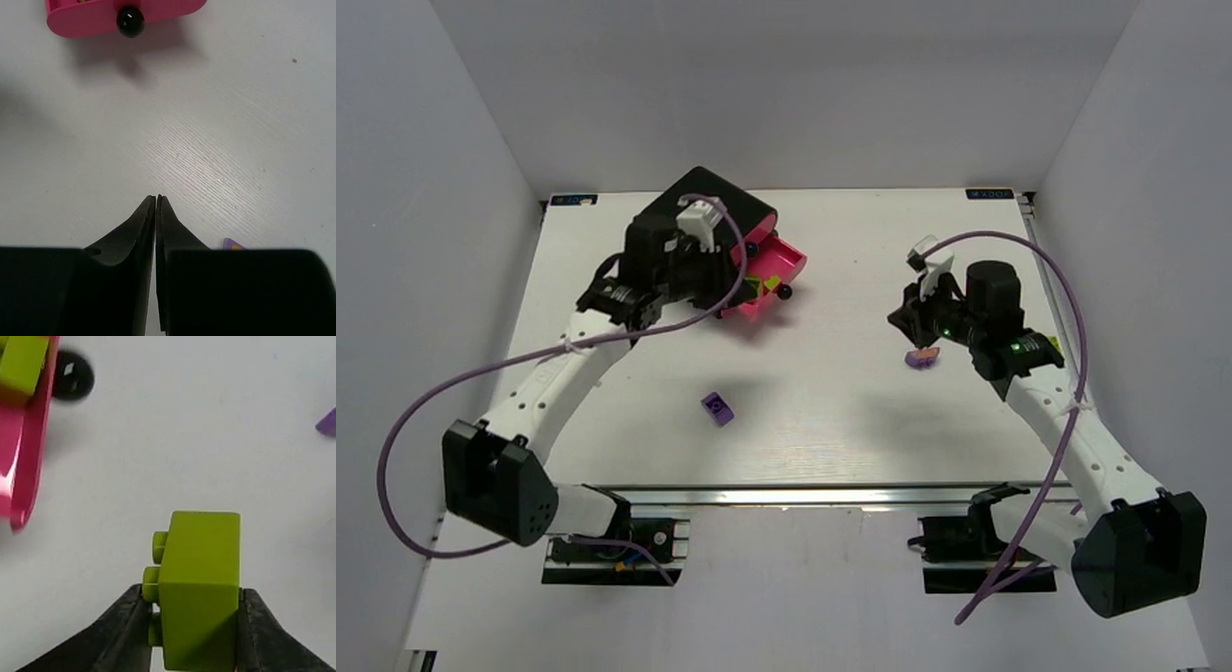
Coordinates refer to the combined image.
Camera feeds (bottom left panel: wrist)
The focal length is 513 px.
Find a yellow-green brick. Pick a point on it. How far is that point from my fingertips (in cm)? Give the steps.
Where the fingertips would meet: pixel (194, 599), depth ~ 14.9 cm
Yellow-green brick: pixel (203, 565), depth ~ 13.2 cm
Ahead = object depth - fingertip depth = 13.2 - 14.9 = -1.7 cm
Right of the fingertips ~ 0.3 cm
Down from the fingertips ~ -1.0 cm
Straight-line distance = sqrt(ahead**2 + right**2 + down**2) = sqrt((-1.7)**2 + 0.3**2 + (-1.0)**2) = 2.0 cm
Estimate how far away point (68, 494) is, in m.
0.363
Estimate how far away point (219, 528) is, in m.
0.146
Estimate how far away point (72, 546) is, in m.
0.360
